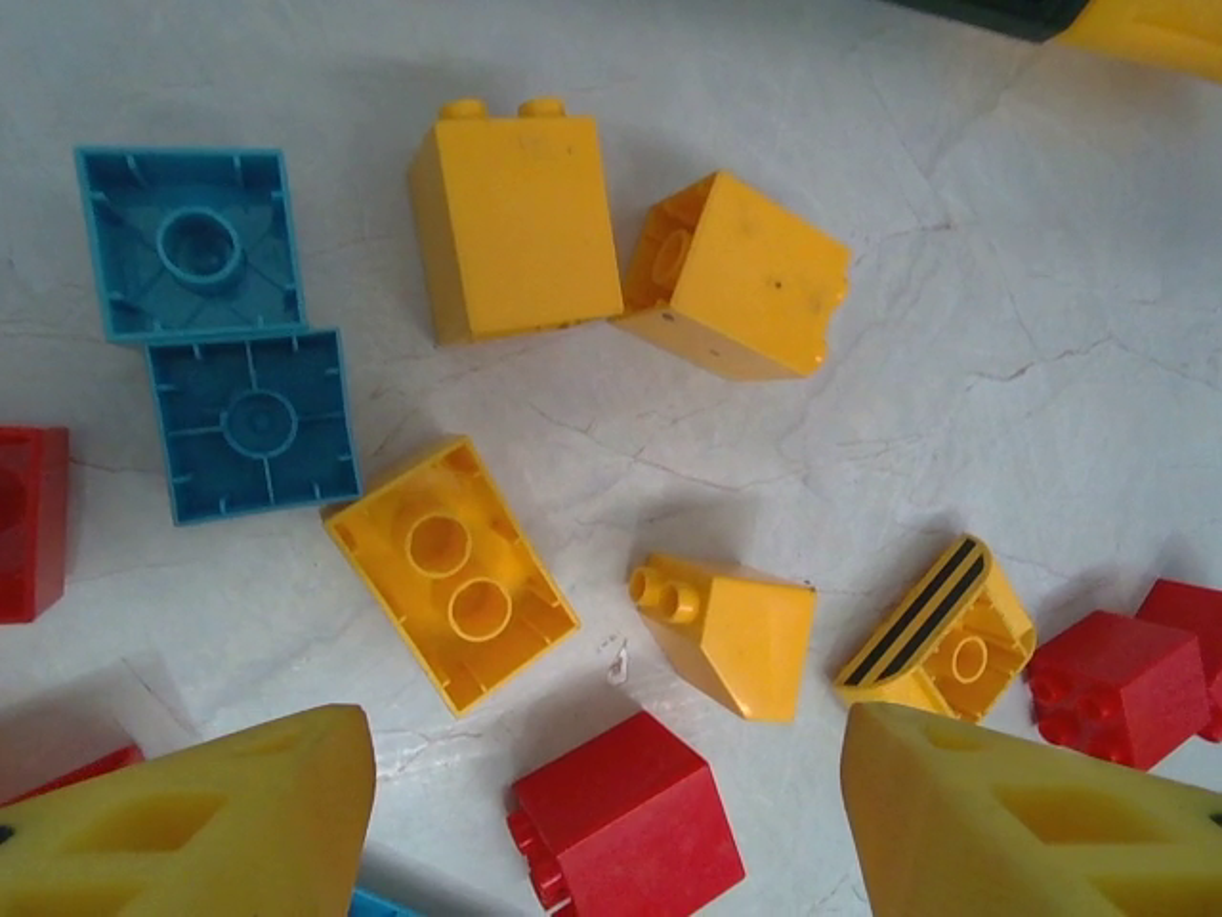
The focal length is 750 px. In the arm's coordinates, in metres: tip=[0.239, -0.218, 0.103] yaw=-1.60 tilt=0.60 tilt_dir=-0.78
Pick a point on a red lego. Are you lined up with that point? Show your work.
Red lego: pixel (617, 826)
Going straight down, the gripper lands at: (468, 627)
Offset right in the image ≈ 0.028 m
Offset up in the image ≈ -0.043 m
Image right, in the arm's axes = (cos(yaw), sin(yaw)) = (cos(-1.60), sin(-1.60)) = (-0.029, -1.000)
Image up, in the arm's axes = (-sin(yaw), cos(yaw)) = (1.000, -0.029)
Move = offset right × image right + offset up × image up = 0.028 × (-0.029, -1.000) + (-0.043) × (1.000, -0.029) = (-0.044, -0.027) m
New position = tip + move = (0.239, -0.218) + (-0.044, -0.027) = (0.195, -0.245) m
Length of the move = √((-0.044)² + (-0.027)²) = 0.052 m
Lined up (within 0.02 m)? 0.052 ≥ 0.02, so no
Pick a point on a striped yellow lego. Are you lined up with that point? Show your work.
Striped yellow lego: pixel (957, 640)
Going straight down, the gripper lands at: (468, 627)
Offset right in the image ≈ 0.136 m
Offset up in the image ≈ -0.018 m
Image right, in the arm's axes = (cos(yaw), sin(yaw)) = (cos(-1.60), sin(-1.60)) = (-0.029, -1.000)
Image up, in the arm's axes = (-sin(yaw), cos(yaw)) = (1.000, -0.029)
Move = offset right × image right + offset up × image up = 0.136 × (-0.029, -1.000) + (-0.018) × (1.000, -0.029) = (-0.022, -0.135) m
New position = tip + move = (0.239, -0.218) + (-0.022, -0.135) = (0.217, -0.353) m
Length of the move = √((-0.022)² + (-0.135)²) = 0.137 m
Lined up (within 0.02 m)? 0.137 ≥ 0.02, so no
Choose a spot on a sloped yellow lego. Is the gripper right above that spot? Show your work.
Sloped yellow lego: pixel (728, 621)
Going straight down, the gripper lands at: (468, 627)
Offset right in the image ≈ 0.054 m
Offset up in the image ≈ -0.002 m
Image right, in the arm's axes = (cos(yaw), sin(yaw)) = (cos(-1.60), sin(-1.60)) = (-0.029, -1.000)
Image up, in the arm's axes = (-sin(yaw), cos(yaw)) = (1.000, -0.029)
Move = offset right × image right + offset up × image up = 0.054 × (-0.029, -1.000) + (-0.002) × (1.000, -0.029) = (-0.004, -0.054) m
New position = tip + move = (0.239, -0.218) + (-0.004, -0.054) = (0.235, -0.272) m
Length of the move = √((-0.004)² + (-0.054)²) = 0.054 m
Lined up (within 0.02 m)? 0.054 ≥ 0.02, so no
